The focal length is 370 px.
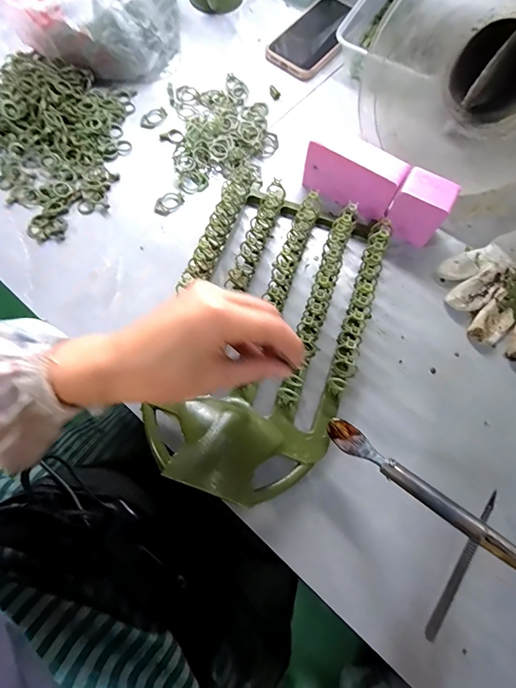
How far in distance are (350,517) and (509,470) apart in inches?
6.65

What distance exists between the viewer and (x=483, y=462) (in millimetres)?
369

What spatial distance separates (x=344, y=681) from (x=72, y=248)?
1.024 meters

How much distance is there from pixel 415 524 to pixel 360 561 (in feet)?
0.202

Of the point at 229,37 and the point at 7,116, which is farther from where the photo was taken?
the point at 229,37

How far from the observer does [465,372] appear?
396 mm

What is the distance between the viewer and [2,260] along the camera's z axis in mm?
416

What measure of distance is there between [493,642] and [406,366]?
0.822ft

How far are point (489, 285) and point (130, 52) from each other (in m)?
0.520

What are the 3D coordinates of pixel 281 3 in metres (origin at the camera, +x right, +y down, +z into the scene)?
(0.036, -0.512, 0.558)

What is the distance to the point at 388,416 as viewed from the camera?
1.226ft

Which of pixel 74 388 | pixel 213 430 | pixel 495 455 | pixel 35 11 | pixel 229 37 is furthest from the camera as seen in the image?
pixel 229 37

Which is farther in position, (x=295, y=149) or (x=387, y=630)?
(x=295, y=149)

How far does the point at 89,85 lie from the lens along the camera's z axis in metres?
0.484

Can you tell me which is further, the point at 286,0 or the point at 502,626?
the point at 286,0

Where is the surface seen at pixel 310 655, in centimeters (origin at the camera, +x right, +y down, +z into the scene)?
(13.4, 78.8, 94.0)

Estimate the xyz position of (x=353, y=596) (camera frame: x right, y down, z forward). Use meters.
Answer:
(0.083, 0.221, 0.325)

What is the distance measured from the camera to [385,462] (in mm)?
302

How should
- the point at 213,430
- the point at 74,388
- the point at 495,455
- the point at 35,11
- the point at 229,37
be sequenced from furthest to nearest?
the point at 229,37 → the point at 35,11 → the point at 495,455 → the point at 213,430 → the point at 74,388

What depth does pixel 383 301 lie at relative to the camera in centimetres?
41.6

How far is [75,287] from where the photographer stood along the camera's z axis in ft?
1.354

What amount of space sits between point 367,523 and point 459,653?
127 mm

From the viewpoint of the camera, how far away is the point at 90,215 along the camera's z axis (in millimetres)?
442
